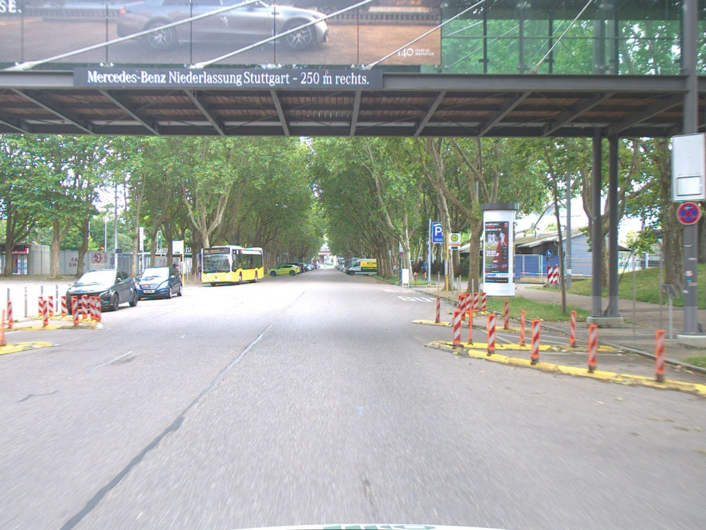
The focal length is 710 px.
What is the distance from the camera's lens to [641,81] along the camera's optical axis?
14154 millimetres

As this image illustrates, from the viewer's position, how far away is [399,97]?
15.3m

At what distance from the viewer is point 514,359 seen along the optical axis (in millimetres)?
11802

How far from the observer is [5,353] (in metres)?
12.9

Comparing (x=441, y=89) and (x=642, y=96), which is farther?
(x=642, y=96)

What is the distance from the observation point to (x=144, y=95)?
49.6ft

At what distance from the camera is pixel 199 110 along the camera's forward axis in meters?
16.4

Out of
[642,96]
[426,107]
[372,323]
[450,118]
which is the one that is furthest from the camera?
[372,323]

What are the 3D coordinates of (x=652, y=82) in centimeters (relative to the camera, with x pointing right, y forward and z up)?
(592, 1417, 343)

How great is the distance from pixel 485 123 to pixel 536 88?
420 cm

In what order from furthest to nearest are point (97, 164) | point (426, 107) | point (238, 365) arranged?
1. point (97, 164)
2. point (426, 107)
3. point (238, 365)

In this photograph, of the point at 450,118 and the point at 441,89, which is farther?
the point at 450,118

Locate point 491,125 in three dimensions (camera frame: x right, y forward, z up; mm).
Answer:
(3411, 17638, 3285)

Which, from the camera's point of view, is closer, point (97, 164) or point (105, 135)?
point (105, 135)

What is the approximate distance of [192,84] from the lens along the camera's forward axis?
45.1 feet

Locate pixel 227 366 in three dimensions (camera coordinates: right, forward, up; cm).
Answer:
(-191, 1085, -148)

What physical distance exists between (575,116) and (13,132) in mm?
14297

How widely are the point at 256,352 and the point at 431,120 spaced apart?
8069mm

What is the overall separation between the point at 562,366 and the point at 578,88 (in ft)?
18.7

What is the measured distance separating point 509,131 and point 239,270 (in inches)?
1616

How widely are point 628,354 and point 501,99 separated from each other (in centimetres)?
601

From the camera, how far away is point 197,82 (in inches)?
543

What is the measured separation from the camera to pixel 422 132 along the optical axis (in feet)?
62.0
